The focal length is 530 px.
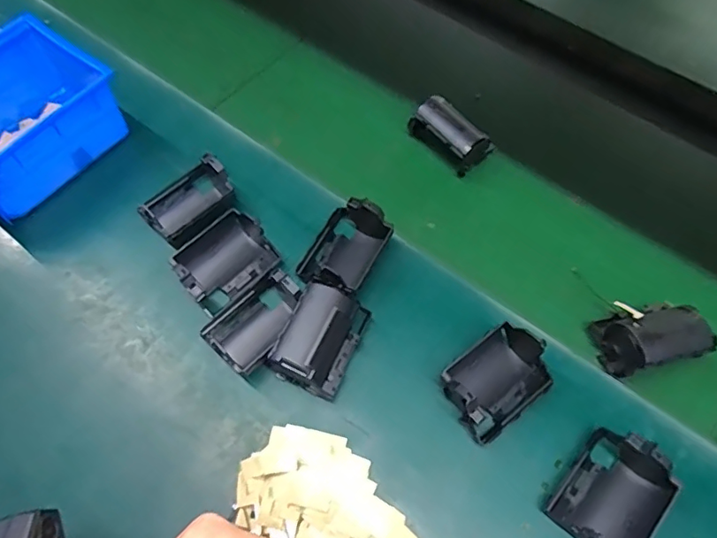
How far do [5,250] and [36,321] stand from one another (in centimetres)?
7.3

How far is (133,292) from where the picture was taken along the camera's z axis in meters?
0.407

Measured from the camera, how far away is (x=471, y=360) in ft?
1.209

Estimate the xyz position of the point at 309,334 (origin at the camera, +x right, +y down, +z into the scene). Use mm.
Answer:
(-32, 44, 351)

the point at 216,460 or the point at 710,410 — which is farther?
the point at 710,410

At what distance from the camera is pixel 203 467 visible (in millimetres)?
347

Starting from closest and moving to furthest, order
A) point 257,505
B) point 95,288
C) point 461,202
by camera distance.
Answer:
point 257,505
point 95,288
point 461,202

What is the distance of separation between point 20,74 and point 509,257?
1.461 feet

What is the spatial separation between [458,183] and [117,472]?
355mm

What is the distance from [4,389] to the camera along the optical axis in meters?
0.373

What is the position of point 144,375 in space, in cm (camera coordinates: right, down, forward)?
(-15.4, 7.6, 37.8)

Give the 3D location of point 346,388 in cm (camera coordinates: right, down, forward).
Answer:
(-0.9, 8.5, 37.8)

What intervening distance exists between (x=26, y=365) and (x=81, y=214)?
134mm

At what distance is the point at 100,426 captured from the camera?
0.361 metres

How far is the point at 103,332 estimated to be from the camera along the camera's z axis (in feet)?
1.283

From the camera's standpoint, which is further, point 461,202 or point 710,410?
point 461,202

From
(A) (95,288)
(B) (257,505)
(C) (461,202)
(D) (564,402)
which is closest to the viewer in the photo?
(B) (257,505)

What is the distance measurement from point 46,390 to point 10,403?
24 mm

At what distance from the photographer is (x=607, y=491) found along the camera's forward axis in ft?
1.113

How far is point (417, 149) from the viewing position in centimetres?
50.5

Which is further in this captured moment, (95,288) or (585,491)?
(95,288)

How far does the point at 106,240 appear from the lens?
1.415 ft
